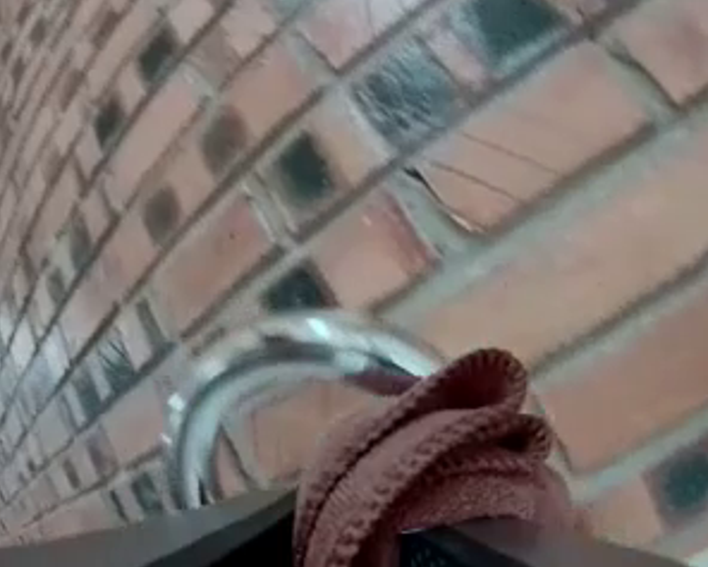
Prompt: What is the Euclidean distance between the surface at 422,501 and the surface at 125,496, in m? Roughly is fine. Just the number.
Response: 0.38

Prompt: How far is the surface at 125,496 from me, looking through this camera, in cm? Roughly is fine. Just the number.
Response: 30

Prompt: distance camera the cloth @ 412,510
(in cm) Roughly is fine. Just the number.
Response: 7

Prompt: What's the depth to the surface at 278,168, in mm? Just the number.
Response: 214

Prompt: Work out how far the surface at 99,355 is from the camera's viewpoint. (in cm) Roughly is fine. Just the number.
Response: 30

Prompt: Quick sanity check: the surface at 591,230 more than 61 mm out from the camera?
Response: Yes

